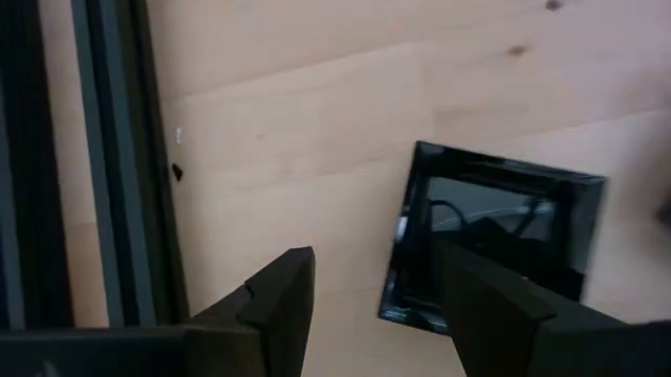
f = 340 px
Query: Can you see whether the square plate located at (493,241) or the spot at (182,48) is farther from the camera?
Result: The spot at (182,48) is deeper.
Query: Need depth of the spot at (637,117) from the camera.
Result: Close to 12.4 centimeters.
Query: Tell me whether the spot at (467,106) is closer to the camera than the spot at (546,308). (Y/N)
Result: N
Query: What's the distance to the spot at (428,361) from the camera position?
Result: Around 13.2 centimeters.
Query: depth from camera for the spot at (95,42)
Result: The depth is 14.7 centimeters.
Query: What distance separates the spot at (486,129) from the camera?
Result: About 13.2 centimeters from the camera.
